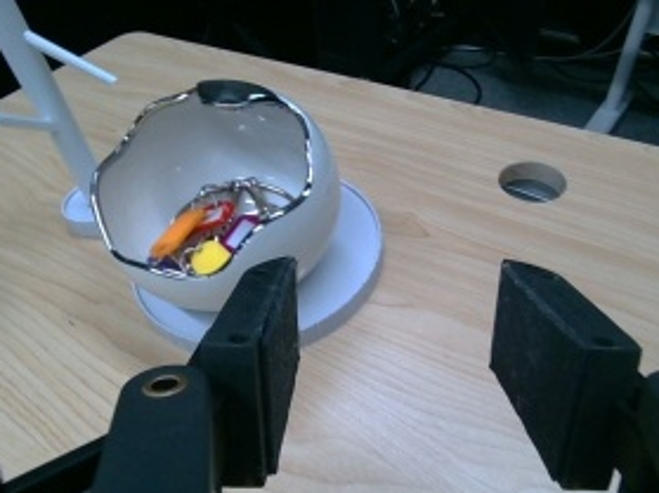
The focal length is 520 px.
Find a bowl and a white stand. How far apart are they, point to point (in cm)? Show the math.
Bowl: at (216, 187), depth ~ 34.5 cm
White stand: at (24, 48), depth ~ 30.5 cm
Offset across the image ~ 12.9 cm
Depth offset = 34.5 - 30.5 = 4.0 cm
Distance = sqrt(offset across the image**2 + depth offset**2) = sqrt(12.9**2 + 4.0**2) = 13.5 cm
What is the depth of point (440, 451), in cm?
25.7
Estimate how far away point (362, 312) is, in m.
0.319
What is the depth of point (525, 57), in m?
1.553
